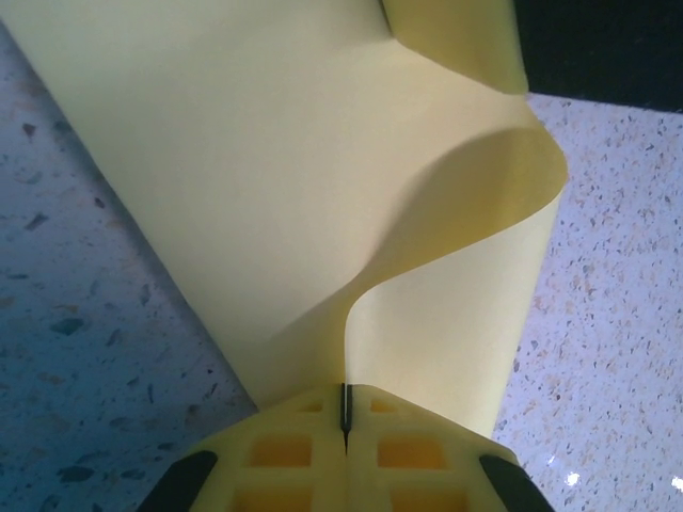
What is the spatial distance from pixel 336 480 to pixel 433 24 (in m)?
0.078

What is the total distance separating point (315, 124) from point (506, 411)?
10.3 centimetres

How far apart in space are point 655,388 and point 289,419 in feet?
0.586

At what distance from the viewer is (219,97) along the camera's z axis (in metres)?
0.075

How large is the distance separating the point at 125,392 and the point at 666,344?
20.5 cm

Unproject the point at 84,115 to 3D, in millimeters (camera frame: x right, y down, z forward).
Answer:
(-41, -22, 66)

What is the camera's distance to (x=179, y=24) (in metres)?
0.070

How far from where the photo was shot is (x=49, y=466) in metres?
0.070

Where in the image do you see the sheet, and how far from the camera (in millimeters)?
(266, 159), 81 millimeters

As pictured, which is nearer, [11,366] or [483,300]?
[11,366]

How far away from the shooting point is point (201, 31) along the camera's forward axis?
0.072 meters

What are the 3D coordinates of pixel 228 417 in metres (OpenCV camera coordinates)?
(-0.023, 0.033, 0.085)

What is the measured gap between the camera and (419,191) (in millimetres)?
101

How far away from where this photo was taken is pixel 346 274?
93 mm

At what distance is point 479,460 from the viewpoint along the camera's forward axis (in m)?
0.061

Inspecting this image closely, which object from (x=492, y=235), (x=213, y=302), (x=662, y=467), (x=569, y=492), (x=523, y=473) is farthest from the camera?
(x=662, y=467)

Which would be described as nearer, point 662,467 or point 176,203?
point 176,203

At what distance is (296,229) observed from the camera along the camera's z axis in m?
0.086
